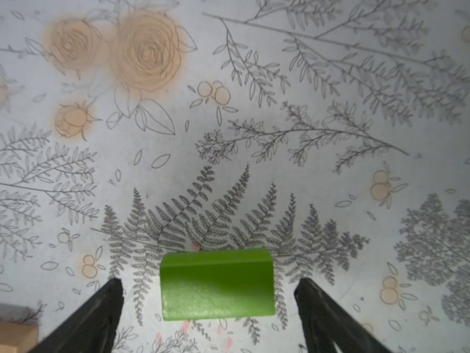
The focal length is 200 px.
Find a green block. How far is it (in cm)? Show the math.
Location: (215, 284)
Opposite edges: (161, 287), (273, 281)
Size in the image = √((273 - 161)² + (287 - 281)²) = 112 px
Actual size ≈ 6.1 cm
Distance from the camera = focal length · actual size / size in the image = 200 · 6.1 / 112 = 10.9 cm
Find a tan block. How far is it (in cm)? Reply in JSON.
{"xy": [2, 337], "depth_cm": 11.3}
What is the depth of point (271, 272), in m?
0.107
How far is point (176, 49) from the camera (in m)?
0.114
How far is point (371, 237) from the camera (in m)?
0.120
